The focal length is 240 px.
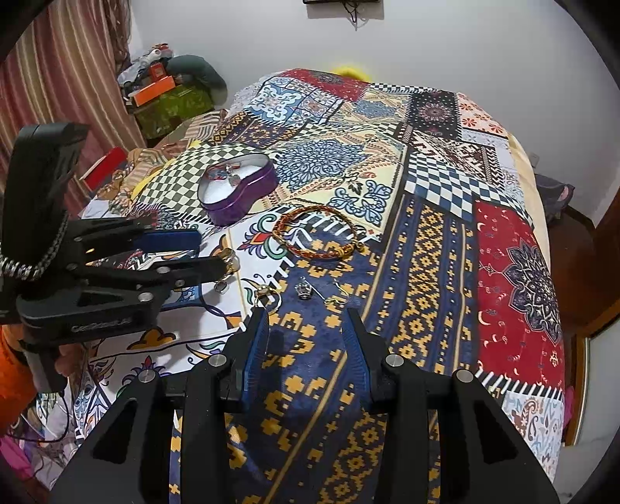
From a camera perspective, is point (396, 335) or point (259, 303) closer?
point (396, 335)

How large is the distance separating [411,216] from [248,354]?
19.2cm

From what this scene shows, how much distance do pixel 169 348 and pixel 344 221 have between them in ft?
0.547

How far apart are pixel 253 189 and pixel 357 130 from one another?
212mm

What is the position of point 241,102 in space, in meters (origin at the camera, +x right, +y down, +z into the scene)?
(-0.167, -0.420, 0.545)

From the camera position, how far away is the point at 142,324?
0.308 feet

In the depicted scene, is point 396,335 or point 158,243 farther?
point 158,243

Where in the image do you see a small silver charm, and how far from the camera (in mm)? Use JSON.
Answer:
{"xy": [303, 290], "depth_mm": 158}

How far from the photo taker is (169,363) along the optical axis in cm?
12.5

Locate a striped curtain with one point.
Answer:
(58, 66)

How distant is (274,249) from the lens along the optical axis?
188mm

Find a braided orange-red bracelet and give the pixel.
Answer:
[316, 233]

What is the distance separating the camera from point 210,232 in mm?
264

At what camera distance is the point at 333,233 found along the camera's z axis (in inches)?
7.69

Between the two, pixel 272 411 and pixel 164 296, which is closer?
pixel 272 411

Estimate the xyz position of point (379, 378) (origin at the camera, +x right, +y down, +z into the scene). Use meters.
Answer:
(0.026, 0.041, 0.071)

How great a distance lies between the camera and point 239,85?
1.319 metres

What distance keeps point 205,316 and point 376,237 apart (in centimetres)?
14.6

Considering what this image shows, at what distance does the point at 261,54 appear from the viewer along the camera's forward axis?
1.087 m

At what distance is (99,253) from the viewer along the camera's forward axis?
13.1 cm
